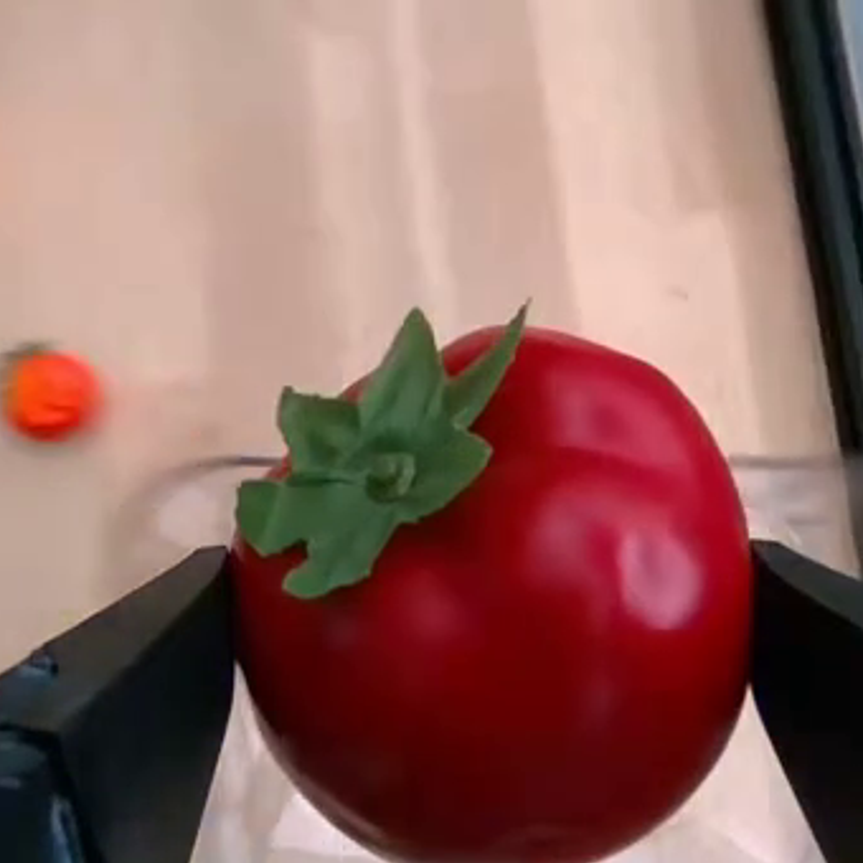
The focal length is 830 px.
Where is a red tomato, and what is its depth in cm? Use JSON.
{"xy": [496, 597], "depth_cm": 7.9}
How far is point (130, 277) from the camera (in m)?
0.310
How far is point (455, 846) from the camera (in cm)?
8.4
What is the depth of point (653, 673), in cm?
7.9
